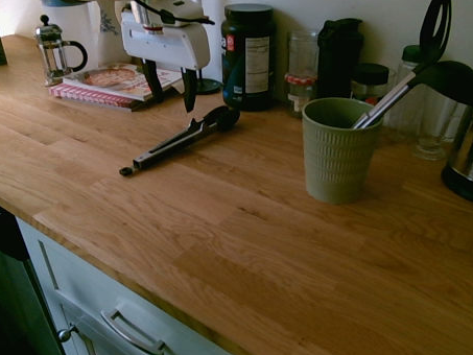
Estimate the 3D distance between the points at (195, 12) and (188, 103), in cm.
17.4
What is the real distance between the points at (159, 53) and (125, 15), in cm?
10.9
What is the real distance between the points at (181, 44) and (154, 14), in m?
0.065
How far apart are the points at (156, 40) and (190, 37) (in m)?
0.097
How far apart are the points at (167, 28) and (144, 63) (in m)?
0.131
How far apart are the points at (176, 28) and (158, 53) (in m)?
0.089
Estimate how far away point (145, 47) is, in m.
0.775
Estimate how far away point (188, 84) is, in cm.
77.0
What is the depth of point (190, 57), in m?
0.718
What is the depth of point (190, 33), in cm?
69.0
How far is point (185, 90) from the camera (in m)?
0.779
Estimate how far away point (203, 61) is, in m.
0.722
